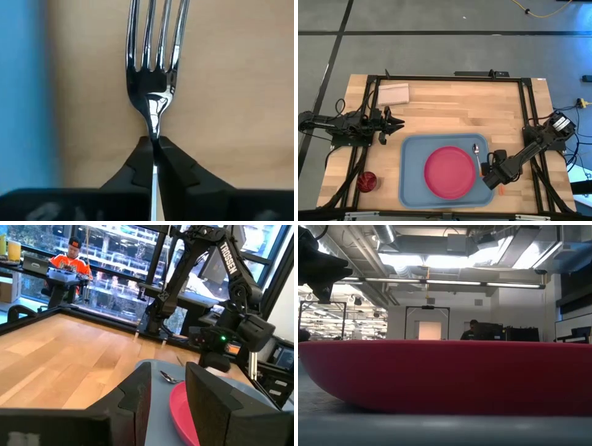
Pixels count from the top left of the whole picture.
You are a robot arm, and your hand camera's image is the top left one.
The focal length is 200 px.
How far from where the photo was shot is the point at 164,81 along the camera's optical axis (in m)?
0.108

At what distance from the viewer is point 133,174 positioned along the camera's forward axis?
0.209ft

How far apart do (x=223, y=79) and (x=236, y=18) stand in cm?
3.3

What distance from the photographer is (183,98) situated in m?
0.116

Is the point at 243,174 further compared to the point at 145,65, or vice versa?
the point at 243,174

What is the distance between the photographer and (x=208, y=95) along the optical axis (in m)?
0.118

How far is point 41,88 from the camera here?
97 millimetres

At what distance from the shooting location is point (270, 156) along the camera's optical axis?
0.139 meters

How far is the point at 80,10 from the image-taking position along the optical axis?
9.4 cm

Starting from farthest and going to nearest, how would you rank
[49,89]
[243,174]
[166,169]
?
[243,174], [49,89], [166,169]

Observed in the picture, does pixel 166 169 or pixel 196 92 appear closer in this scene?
pixel 166 169

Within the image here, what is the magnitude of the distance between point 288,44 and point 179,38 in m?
0.067

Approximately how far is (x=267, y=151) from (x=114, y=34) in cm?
12.1

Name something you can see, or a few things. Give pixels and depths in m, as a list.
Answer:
- fork [150, 79]: 0.107 m

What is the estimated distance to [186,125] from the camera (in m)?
0.120

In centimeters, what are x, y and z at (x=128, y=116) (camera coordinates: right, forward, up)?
(-1.0, 11.1, -0.3)

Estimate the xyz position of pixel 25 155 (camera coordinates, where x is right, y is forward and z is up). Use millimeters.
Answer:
(-65, 102, -24)

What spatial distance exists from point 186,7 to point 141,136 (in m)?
0.070
